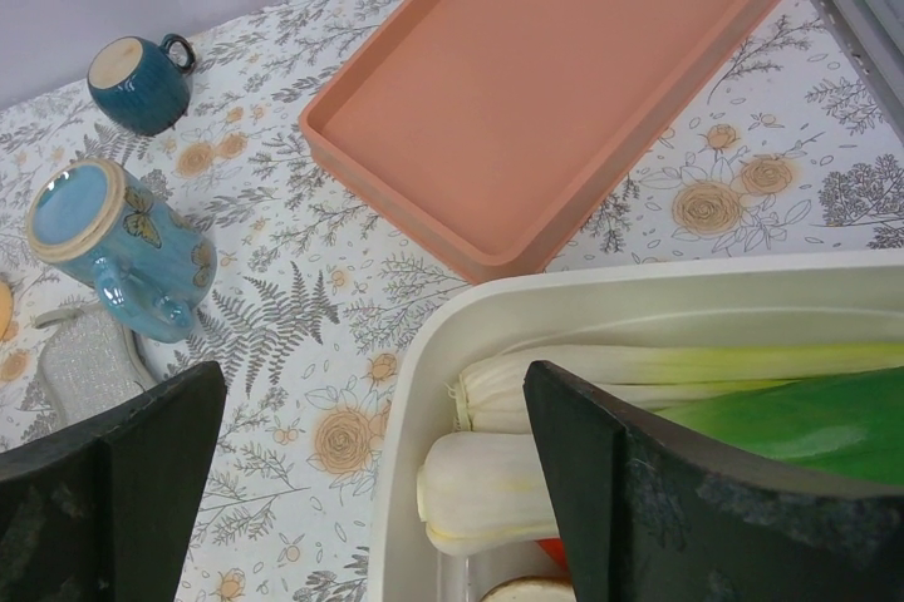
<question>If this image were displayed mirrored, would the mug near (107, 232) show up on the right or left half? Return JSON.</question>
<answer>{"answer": "right"}</answer>
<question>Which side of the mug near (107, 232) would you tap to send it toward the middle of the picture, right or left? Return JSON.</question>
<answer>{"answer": "left"}</answer>
